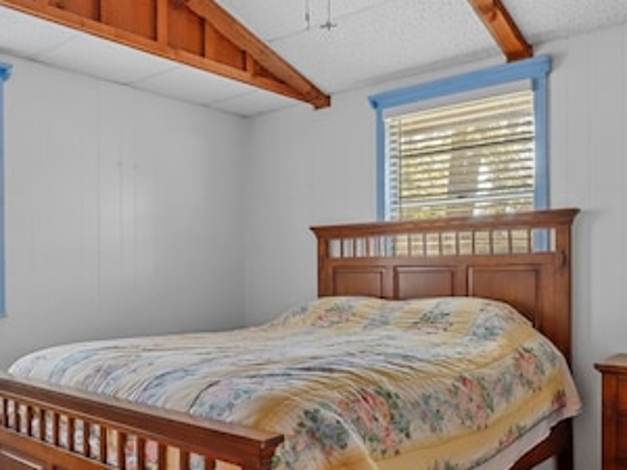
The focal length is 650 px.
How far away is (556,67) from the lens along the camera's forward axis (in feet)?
12.1

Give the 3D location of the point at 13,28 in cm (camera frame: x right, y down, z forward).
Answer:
(-154, -106, 338)

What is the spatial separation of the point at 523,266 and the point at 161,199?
8.02 feet

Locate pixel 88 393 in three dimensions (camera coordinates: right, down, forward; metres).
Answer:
(-0.79, 0.56, 2.25)

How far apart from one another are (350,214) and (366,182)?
9.7 inches

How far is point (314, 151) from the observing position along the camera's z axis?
4753mm

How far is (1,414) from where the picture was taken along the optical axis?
2654 millimetres

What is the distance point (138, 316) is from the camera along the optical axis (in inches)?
171

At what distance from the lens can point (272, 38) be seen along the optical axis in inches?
159

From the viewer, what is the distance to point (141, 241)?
440 centimetres

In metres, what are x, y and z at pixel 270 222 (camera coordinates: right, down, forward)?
(-0.33, -0.09, 5.02)

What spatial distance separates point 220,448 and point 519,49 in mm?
2900

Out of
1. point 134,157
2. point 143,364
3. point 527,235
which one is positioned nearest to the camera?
point 143,364

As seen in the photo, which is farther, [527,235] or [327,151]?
[327,151]

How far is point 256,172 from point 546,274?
243 cm

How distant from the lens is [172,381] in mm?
2149

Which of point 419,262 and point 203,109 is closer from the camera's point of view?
point 419,262

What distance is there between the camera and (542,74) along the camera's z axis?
3694 millimetres

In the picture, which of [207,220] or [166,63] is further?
[207,220]

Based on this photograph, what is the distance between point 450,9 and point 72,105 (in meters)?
2.30

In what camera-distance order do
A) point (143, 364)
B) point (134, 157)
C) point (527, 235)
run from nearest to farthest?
1. point (143, 364)
2. point (527, 235)
3. point (134, 157)

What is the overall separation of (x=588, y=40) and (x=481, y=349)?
5.97 ft

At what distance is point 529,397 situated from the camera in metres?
2.97
